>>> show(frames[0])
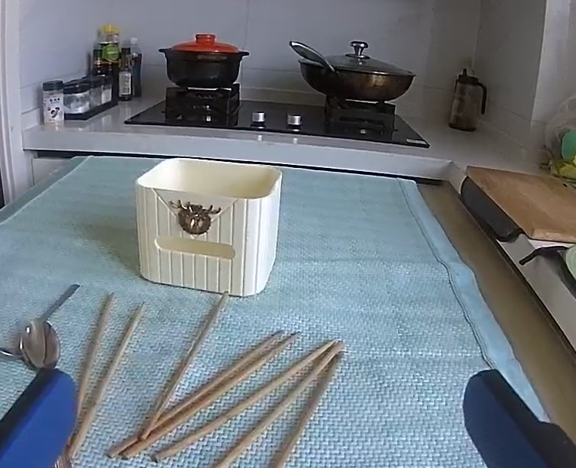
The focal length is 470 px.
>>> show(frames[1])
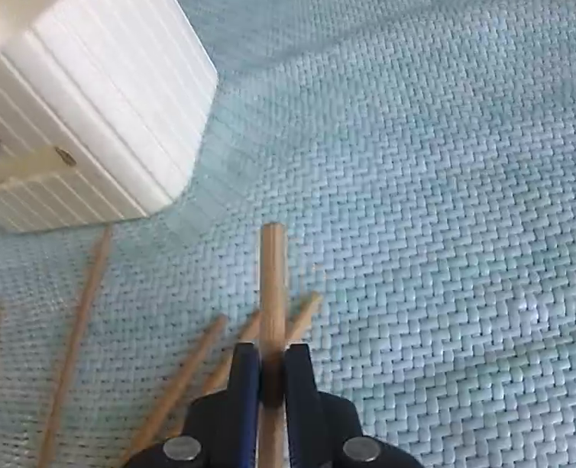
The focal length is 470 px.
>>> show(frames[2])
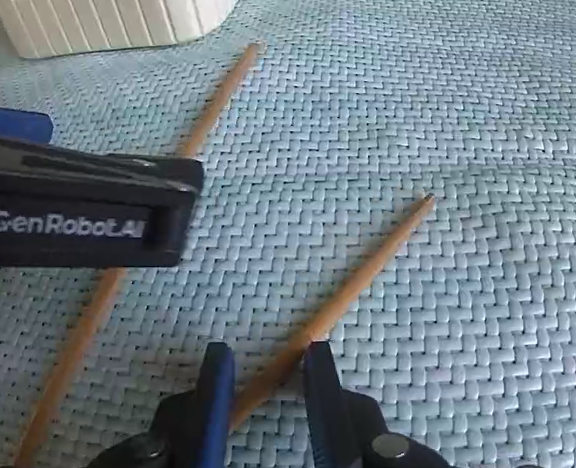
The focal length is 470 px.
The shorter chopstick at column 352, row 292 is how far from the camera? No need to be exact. 142 millimeters
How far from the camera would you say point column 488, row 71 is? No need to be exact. 206 millimeters
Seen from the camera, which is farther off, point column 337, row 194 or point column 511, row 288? point column 337, row 194
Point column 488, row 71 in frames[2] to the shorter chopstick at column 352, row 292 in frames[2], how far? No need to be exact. 141 millimeters
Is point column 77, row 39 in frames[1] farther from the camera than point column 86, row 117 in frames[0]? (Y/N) N
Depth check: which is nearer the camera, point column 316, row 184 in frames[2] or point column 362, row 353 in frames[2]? point column 362, row 353 in frames[2]
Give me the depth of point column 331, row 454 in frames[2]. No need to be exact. 81 millimeters
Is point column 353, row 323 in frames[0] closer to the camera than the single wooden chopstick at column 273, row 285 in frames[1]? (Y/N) N
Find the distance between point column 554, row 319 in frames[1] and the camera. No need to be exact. 152 millimeters
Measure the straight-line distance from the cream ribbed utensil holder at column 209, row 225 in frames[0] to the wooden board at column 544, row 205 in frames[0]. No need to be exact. 566 millimeters
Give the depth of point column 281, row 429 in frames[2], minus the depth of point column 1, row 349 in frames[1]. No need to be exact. -113 millimeters
